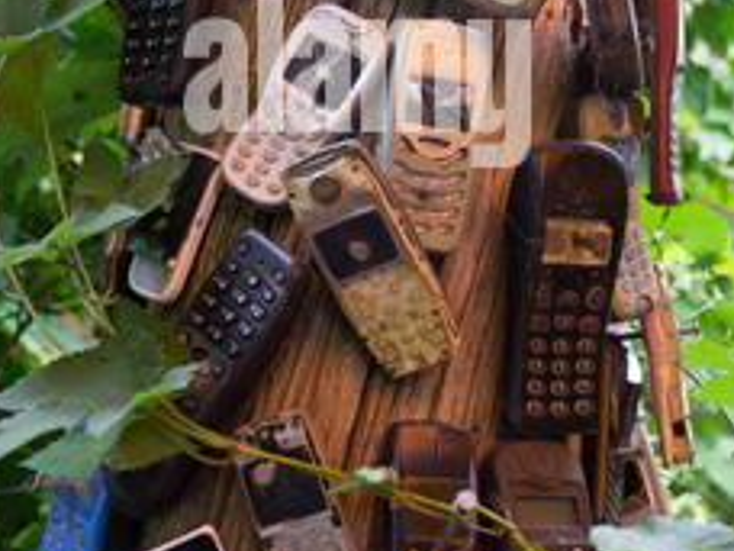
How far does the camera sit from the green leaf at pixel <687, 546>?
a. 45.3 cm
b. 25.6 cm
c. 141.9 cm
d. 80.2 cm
d
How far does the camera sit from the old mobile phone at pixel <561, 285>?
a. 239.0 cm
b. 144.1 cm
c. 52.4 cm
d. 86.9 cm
d
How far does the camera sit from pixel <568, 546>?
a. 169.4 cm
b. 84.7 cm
b
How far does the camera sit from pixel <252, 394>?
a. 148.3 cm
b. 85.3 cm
b
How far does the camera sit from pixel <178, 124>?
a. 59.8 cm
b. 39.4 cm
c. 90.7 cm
c
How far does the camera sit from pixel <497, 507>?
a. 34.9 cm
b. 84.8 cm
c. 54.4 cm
b
